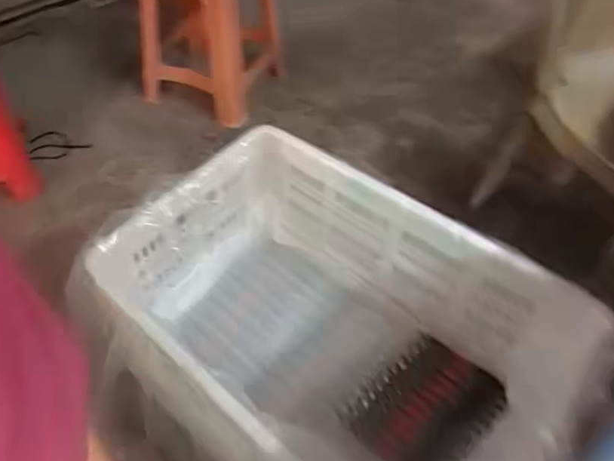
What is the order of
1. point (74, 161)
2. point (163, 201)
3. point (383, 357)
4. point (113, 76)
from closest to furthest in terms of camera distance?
point (163, 201) → point (383, 357) → point (74, 161) → point (113, 76)

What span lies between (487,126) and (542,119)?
53.8 centimetres

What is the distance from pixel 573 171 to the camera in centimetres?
143.7

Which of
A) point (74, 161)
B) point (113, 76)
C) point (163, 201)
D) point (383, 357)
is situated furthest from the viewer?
point (113, 76)

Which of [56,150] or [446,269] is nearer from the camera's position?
[446,269]

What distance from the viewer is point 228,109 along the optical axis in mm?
1503

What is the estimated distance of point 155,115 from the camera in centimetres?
160.9

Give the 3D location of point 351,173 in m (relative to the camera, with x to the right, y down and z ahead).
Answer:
(0.056, -0.080, 0.720)

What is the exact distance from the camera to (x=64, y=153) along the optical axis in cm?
141.8

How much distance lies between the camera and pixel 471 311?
73.6 cm

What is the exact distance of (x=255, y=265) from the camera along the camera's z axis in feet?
2.656

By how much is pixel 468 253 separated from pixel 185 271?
0.382 m

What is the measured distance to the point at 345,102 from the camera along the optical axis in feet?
5.190

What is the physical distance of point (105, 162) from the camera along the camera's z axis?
1.404 metres

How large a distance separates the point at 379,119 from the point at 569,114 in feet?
1.684

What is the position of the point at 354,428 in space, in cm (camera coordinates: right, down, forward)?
(5.2, 24.5, 72.3)

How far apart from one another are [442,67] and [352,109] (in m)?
0.461

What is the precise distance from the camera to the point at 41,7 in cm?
186.4

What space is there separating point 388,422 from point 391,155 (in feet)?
3.236

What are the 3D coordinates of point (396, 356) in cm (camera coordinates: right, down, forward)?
(11.5, 16.7, 77.7)

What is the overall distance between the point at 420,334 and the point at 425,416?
115 mm

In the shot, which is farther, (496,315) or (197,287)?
(197,287)

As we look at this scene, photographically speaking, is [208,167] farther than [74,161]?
No
